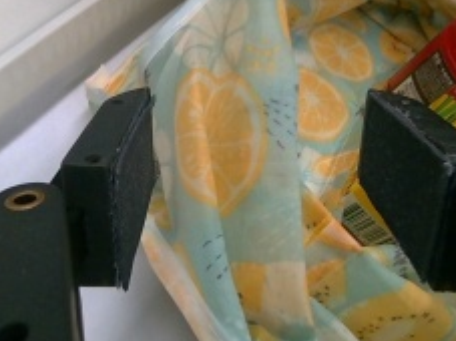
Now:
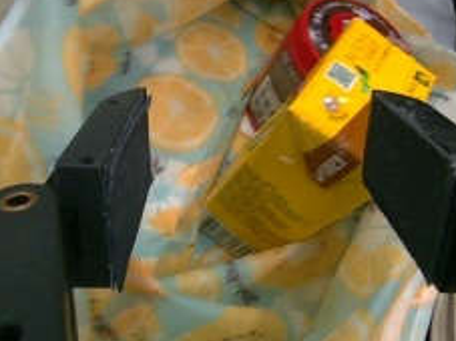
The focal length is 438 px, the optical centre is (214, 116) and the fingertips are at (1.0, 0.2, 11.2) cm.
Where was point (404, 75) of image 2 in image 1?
out of view
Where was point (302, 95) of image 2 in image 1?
out of view
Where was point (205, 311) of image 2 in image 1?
[391, 281]
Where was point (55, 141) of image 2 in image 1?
[274, 86]
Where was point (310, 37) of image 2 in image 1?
out of view
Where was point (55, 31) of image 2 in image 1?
out of view
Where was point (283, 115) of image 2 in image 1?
out of view
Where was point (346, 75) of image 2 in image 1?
out of view
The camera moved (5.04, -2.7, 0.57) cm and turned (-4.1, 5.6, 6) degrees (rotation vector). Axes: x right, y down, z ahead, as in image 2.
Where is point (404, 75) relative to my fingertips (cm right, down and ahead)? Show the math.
In image 1: out of view, so can't triangulate
Depth ≈ 16.3 cm
Right of the camera = (x - centre x) * depth / focal length = (404 - 214) * 16.3 / 438 = 7.1 cm
Down from the camera = (y - centre y) * depth / focal length = (75 - 116) * 16.3 / 438 = -1.5 cm
Offset = (right, down, depth) - fingertips = (7.1, -1.5, 16.3) - (1.0, 0.2, 11.2) = (6.1, -1.7, 5.1) cm
Would the fingertips close on that exact spot? no
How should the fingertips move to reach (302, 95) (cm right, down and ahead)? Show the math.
In image 1: out of view, so can't triangulate
Depth ≈ 14.1 cm
Right of the camera = (x - centre x) * depth / focal length = (302 - 214) * 14.1 / 438 = 2.8 cm
Down from the camera = (y - centre y) * depth / focal length = (95 - 116) * 14.1 / 438 = -0.7 cm
Offset = (right, down, depth) - fingertips = (2.8, -0.7, 14.1) - (1.0, 0.2, 11.2) = (1.8, -0.9, 2.9) cm
Would the fingertips close on that exact spot? no
